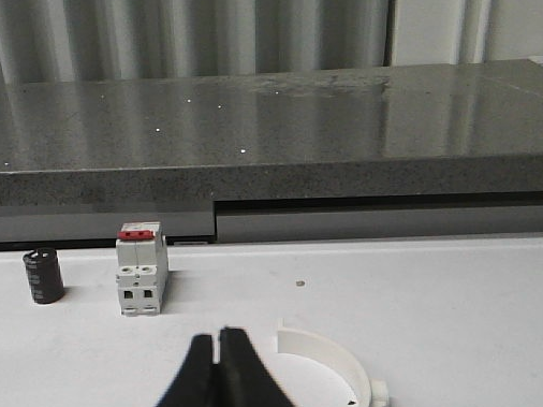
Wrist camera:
1. Lateral shift needed to align the end effector with the cylinder located at (44, 275)? (Unit: inches)
left by 6.4 in
2. What distance along the pointing axis separates the jaws from the cylinder located at (44, 275)? (Unit: inches)
about 13.5 in
